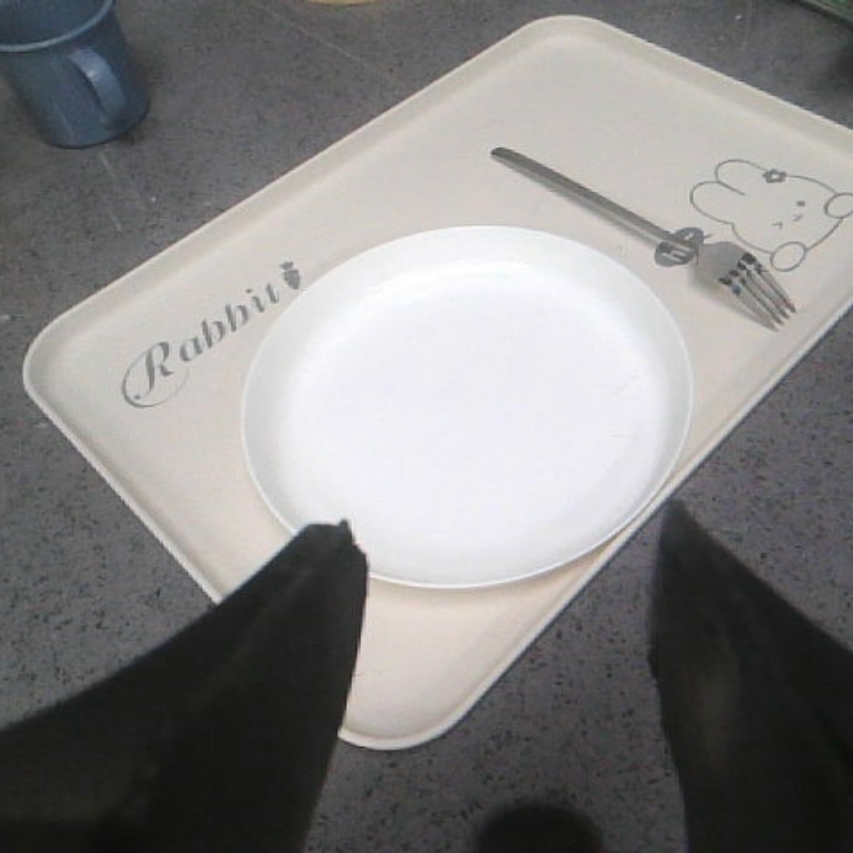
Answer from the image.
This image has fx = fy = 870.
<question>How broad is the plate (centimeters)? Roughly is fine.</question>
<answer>18 cm</answer>
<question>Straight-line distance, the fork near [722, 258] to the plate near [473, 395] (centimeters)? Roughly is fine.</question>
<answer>14 cm</answer>
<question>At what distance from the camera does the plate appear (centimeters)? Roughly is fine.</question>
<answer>37 cm</answer>
